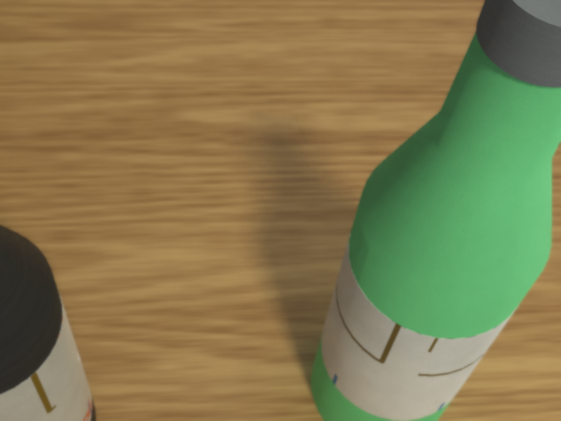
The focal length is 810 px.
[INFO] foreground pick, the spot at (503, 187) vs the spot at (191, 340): spot at (503, 187)
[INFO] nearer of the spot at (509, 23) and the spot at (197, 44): spot at (509, 23)
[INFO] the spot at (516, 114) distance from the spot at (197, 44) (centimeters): 31.3
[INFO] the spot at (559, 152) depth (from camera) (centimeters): 44.9
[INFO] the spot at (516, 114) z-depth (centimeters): 18.8
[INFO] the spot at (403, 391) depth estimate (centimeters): 29.1
